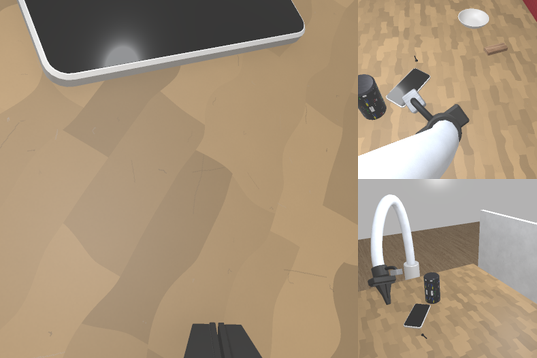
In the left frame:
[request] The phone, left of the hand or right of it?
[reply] left
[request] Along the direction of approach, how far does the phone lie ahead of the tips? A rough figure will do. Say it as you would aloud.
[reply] two inches
